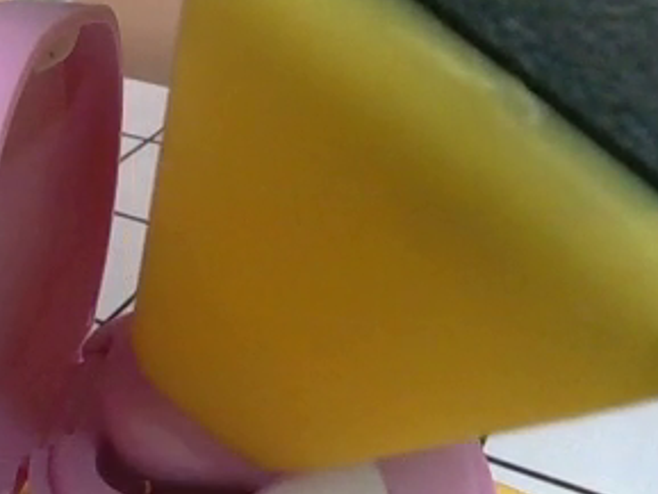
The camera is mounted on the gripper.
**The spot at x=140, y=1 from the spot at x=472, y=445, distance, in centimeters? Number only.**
76.6

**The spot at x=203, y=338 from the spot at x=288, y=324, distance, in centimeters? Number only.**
0.8

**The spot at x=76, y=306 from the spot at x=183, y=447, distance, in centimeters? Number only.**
3.6

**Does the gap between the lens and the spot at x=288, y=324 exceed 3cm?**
yep

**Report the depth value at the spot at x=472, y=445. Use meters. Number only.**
0.082

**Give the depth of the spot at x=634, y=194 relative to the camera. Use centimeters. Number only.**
4.2

